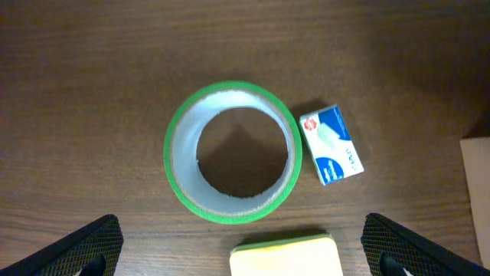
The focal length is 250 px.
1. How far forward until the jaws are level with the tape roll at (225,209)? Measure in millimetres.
55 millimetres
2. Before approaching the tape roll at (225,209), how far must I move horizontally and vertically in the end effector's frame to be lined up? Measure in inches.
left: 0.5 inches; down: 1.6 inches
